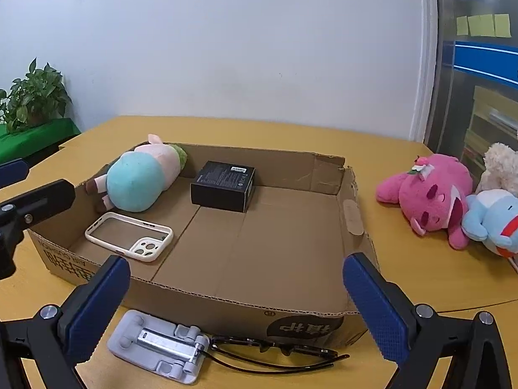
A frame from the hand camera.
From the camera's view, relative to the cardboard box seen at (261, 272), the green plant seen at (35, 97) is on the left.
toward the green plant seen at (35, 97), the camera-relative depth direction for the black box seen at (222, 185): farther
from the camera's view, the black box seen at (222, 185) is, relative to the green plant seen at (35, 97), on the right.
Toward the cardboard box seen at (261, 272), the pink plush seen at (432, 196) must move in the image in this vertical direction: down.
